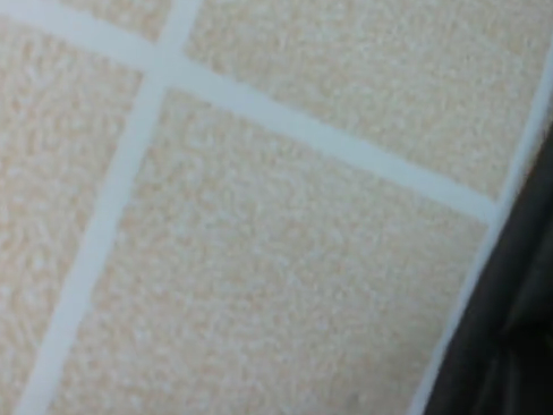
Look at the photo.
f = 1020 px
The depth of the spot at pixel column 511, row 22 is 10.8 cm.
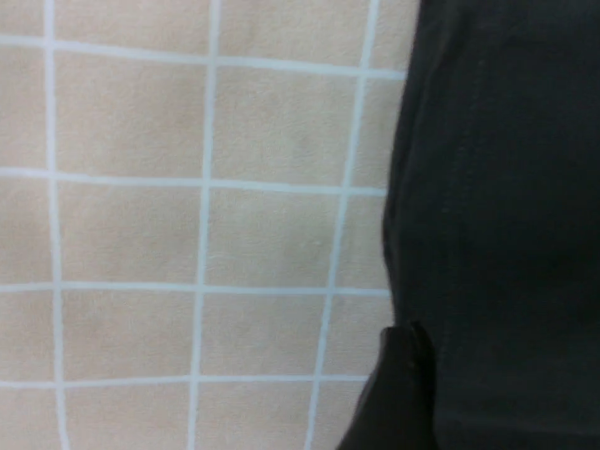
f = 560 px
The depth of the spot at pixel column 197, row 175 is 18.6 cm.
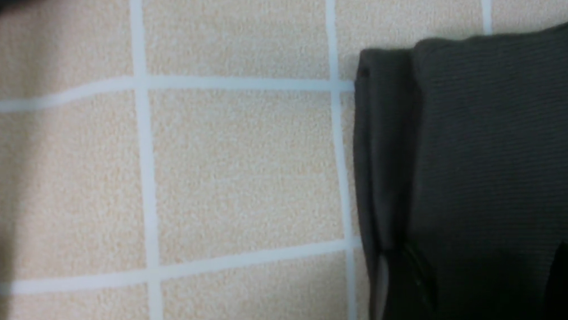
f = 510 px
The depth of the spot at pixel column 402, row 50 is 12.5 cm.
